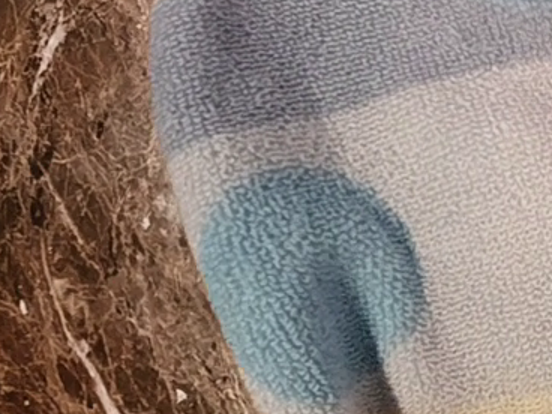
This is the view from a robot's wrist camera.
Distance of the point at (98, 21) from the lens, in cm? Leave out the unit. 15.6
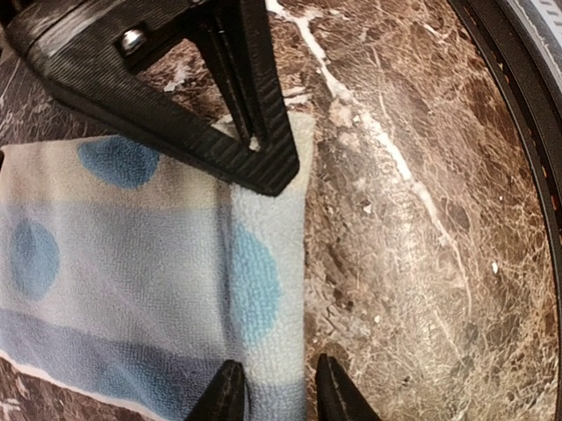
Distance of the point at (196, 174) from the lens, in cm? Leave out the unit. 11.8
